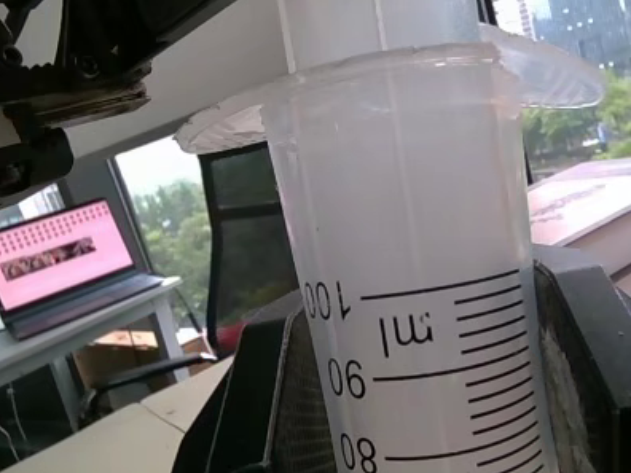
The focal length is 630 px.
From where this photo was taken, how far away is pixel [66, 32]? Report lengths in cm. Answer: 14.1 centimetres
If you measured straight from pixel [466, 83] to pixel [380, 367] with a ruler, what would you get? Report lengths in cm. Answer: 3.7 centimetres
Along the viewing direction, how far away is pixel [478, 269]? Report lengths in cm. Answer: 7.8 centimetres
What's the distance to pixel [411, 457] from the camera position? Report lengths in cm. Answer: 8.0 centimetres
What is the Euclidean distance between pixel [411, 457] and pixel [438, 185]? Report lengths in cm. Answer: 3.5 centimetres
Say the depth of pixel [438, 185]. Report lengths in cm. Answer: 7.7 centimetres
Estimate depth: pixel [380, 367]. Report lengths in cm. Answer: 8.0 centimetres
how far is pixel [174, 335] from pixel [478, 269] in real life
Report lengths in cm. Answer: 124.3 centimetres
